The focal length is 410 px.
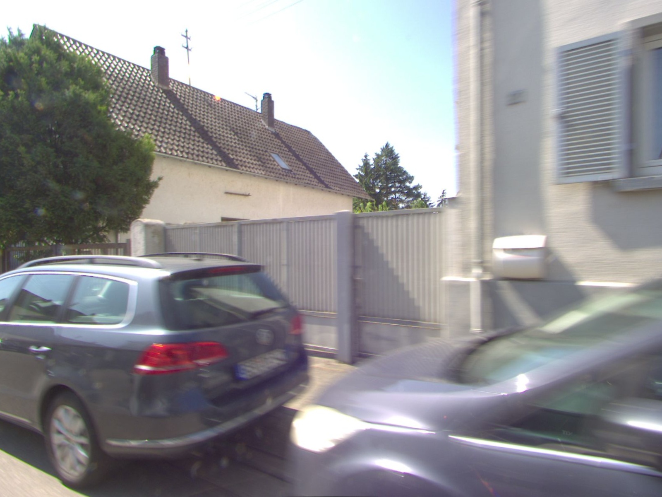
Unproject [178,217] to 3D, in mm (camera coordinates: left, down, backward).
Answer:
(5180, -1023, -13788)

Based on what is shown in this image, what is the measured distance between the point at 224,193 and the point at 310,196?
5.33m

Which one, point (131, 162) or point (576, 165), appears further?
point (131, 162)

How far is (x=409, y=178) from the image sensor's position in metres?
79.7

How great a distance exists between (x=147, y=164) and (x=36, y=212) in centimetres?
294

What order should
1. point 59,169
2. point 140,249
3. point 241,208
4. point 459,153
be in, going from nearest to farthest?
point 459,153, point 140,249, point 59,169, point 241,208

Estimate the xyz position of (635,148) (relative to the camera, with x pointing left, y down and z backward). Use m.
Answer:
(-2.55, -0.81, -3.42)

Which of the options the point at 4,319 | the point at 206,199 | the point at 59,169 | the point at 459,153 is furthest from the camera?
the point at 206,199

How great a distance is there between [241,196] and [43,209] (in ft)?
25.5

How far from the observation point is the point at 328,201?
2106 cm

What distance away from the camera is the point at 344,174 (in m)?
24.0

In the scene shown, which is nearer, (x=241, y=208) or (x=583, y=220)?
(x=583, y=220)

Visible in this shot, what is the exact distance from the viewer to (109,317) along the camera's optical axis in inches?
164

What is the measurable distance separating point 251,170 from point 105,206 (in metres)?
7.15

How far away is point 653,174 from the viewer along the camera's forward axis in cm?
352

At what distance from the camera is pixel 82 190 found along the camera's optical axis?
9.21 meters

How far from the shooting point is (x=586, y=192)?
3.65 metres

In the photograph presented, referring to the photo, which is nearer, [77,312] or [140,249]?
[77,312]

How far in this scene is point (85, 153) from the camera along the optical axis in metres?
9.35

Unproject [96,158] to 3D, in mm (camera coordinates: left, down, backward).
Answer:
(5590, -2048, -9691)

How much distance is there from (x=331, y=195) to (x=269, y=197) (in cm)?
465

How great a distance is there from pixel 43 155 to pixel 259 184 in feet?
29.1

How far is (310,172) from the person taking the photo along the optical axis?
66.9ft
